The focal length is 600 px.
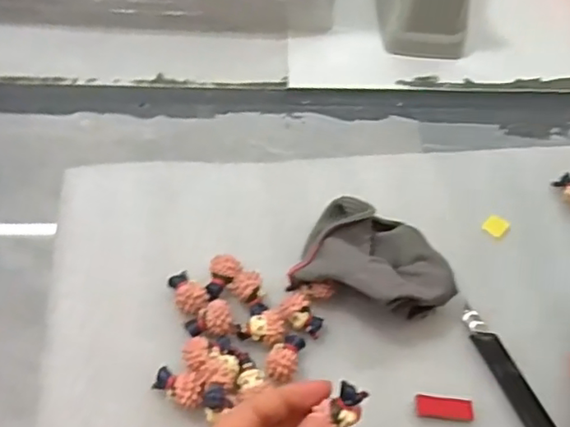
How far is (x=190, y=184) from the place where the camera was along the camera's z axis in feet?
1.433

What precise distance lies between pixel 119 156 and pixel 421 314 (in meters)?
0.251

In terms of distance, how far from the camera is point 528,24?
1.899ft

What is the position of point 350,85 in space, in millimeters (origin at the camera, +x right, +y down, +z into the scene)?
(57, -110, 515)

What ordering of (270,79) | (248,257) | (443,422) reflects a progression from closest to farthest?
(443,422) → (248,257) → (270,79)

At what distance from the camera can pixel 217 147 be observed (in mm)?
470

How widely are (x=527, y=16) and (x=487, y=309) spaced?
1.109 feet

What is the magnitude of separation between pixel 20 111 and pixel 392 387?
0.351 metres

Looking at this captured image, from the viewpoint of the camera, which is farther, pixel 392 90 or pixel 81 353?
pixel 392 90

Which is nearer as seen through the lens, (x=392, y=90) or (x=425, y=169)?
(x=425, y=169)

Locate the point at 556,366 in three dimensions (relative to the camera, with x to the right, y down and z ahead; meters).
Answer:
(0.169, 0.095, 0.373)

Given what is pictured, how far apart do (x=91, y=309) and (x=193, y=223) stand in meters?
0.088

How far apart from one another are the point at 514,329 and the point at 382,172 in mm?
144

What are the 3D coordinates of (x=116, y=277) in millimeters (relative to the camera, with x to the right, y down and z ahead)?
(-111, 42, 394)

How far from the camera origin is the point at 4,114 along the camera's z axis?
0.471m

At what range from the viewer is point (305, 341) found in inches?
14.70

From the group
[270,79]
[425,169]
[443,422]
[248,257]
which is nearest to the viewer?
[443,422]

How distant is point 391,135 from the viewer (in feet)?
1.599

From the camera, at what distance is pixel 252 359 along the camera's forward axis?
1.184 ft

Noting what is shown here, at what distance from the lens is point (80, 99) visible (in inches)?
19.20

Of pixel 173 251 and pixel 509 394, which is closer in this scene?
pixel 509 394

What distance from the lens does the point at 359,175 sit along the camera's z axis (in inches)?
17.51

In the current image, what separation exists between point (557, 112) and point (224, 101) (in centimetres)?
28.3
